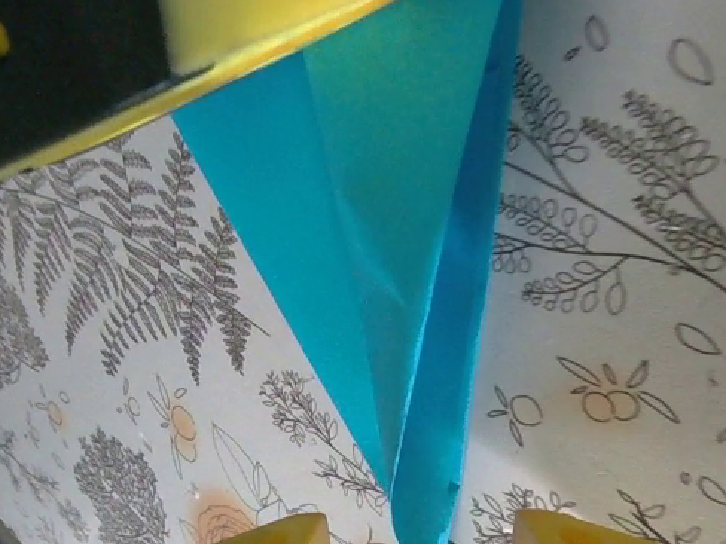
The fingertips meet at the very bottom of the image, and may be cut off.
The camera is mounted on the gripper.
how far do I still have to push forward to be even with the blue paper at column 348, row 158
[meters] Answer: Roughly 0.027 meters.
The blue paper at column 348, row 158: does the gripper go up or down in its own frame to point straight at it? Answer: Up.
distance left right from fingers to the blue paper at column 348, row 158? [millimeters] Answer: 12 millimeters left.
